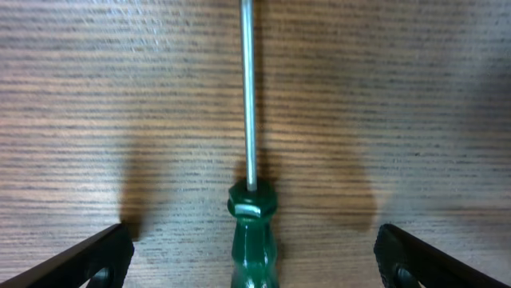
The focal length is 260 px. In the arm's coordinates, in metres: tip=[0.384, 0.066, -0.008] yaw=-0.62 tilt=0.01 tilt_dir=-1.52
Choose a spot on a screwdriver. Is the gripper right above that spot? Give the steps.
Screwdriver: pixel (252, 195)
Where the gripper would land: (253, 236)
Gap right in the picture ≈ 0.000 m
Gap up in the picture ≈ 0.024 m
Picture right, in the arm's axes = (cos(yaw), sin(yaw)) = (cos(-0.62), sin(-0.62)) = (0.814, -0.581)
Picture up, in the arm's axes = (-sin(yaw), cos(yaw)) = (0.581, 0.814)
Move = gap right * picture right + gap up * picture up = 0.000 * (0.814, -0.581) + 0.024 * (0.581, 0.814) = (0.014, 0.020) m
Goal = tip + move = (0.384, 0.066) + (0.014, 0.020) = (0.398, 0.086) m
Length of the move = sqrt(0.014^2 + 0.020^2) = 0.024 m
Lined up (within 0.02 m)? 0.024 >= 0.02, so no
